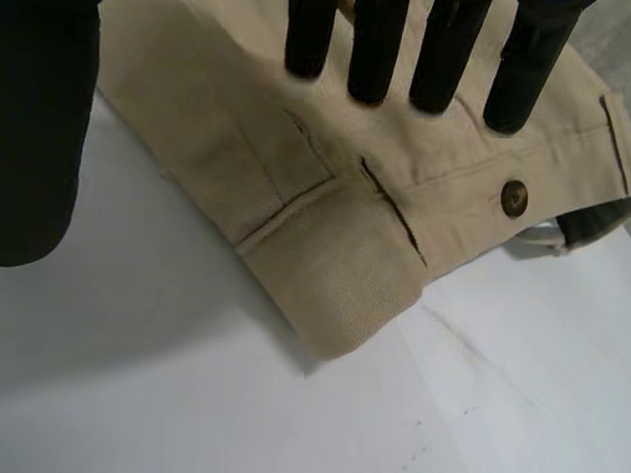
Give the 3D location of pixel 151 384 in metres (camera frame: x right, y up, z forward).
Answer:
(-0.038, -0.034, 0.112)

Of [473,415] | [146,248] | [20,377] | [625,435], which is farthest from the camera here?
[625,435]

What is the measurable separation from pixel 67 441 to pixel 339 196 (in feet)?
0.323

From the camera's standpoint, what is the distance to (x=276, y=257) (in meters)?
0.147

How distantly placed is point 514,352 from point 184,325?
0.179m

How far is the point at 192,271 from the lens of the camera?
0.134m

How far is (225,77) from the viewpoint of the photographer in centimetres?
15.2

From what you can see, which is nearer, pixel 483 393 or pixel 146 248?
pixel 146 248

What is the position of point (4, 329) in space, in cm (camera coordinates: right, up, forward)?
(-6.3, -1.9, 9.7)

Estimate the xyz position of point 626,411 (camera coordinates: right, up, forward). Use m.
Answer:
(0.192, -0.108, 0.307)

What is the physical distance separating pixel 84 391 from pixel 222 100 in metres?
0.091

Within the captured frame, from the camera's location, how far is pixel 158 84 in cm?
14.6

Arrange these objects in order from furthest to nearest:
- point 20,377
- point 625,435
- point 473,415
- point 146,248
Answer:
point 625,435 → point 473,415 → point 146,248 → point 20,377

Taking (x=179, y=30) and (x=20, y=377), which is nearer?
(x=20, y=377)

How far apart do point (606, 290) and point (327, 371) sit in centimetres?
35.1

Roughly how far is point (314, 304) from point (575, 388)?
0.649 ft

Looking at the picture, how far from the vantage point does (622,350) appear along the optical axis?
14.23 inches

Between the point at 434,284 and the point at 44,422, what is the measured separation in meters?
0.167

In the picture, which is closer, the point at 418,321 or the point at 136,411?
the point at 136,411

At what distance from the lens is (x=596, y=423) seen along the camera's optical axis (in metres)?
0.267

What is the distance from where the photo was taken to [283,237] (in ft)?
0.485

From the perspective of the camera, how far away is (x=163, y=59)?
14.8cm

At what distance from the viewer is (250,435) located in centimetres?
12.3
